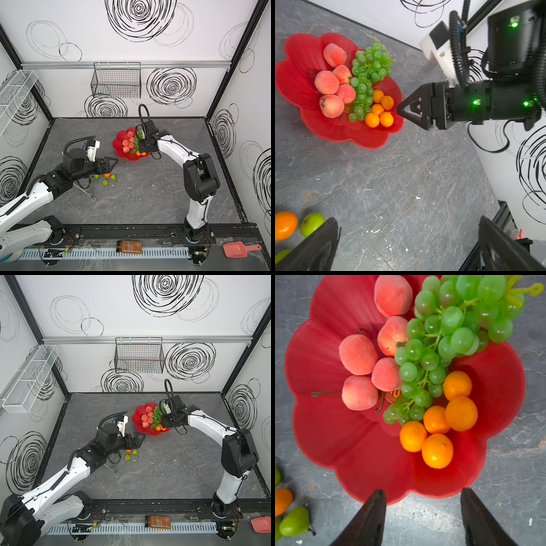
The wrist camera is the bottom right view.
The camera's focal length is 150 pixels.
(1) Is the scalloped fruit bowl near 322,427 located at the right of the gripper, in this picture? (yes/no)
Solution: no
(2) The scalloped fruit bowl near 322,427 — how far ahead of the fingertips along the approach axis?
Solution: Still 3.7 in.
